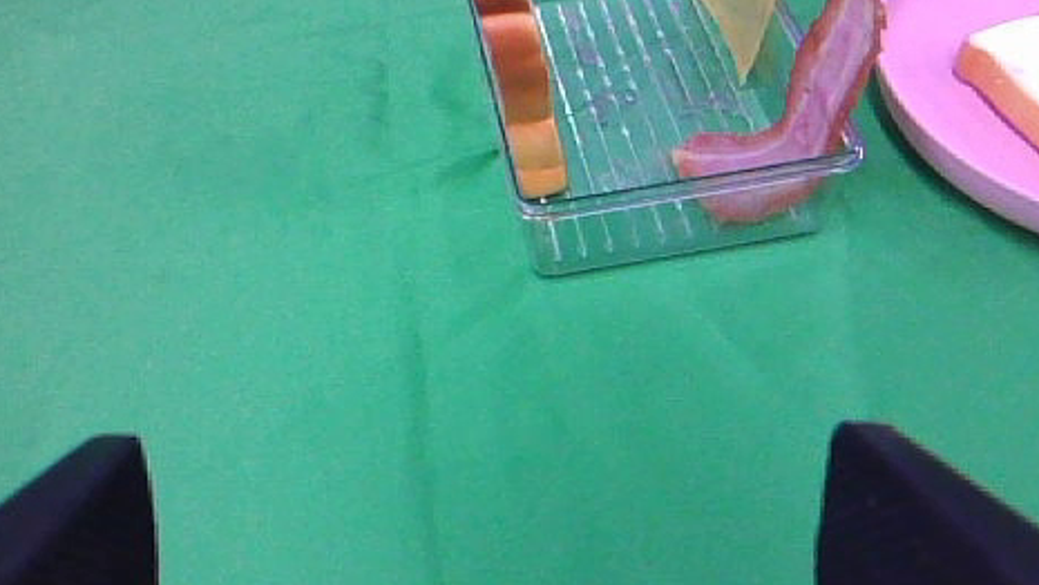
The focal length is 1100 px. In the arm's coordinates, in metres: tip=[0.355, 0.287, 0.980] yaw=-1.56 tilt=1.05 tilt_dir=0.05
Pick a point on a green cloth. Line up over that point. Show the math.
Green cloth: at (141, 164)
Going straight down, the gripper lands: below the image
Gap right in the image ≈ -0.169 m
Gap up in the image ≈ 0.287 m
Image right, in the arm's axes = (cos(yaw), sin(yaw)) = (cos(-1.56), sin(-1.56)) = (0.011, -1.000)
Image up, in the arm's axes = (-sin(yaw), cos(yaw)) = (1.000, 0.011)
Move = gap right · image right + gap up · image up = -0.169 · (0.011, -1.000) + 0.287 · (1.000, 0.011) = (0.285, 0.172) m
Target = tip + move = (0.355, 0.287) + (0.285, 0.172) = (0.640, 0.459) m
Length of the move = √(0.285² + 0.172²) = 0.333 m
Already lined up (within 0.02 m)? 0.333 ≥ 0.02, so no
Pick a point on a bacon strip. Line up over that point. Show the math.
Bacon strip: at (836, 54)
Going straight down, the gripper lands: below the image
Gap right in the image ≈ 0.128 m
Gap up in the image ≈ 0.266 m
Image right, in the arm's axes = (cos(yaw), sin(yaw)) = (cos(-1.56), sin(-1.56)) = (0.011, -1.000)
Image up, in the arm's axes = (-sin(yaw), cos(yaw)) = (1.000, 0.011)
Move = gap right · image right + gap up · image up = 0.128 · (0.011, -1.000) + 0.266 · (1.000, 0.011) = (0.267, -0.125) m
Target = tip + move = (0.355, 0.287) + (0.267, -0.125) = (0.622, 0.162) m
Length of the move = √(0.267² + (-0.125)²) = 0.295 m
Already lined up (within 0.02 m)? 0.295 ≥ 0.02, so no
